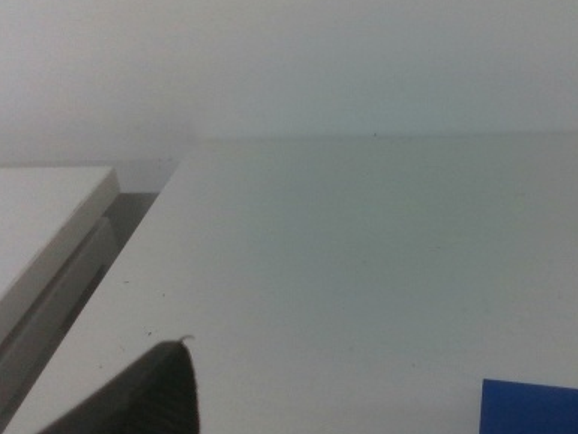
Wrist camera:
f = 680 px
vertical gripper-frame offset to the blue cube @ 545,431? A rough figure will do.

103 millimetres down

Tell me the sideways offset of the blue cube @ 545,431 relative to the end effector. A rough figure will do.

61 millimetres right

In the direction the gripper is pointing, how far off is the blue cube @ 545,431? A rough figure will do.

~116 millimetres

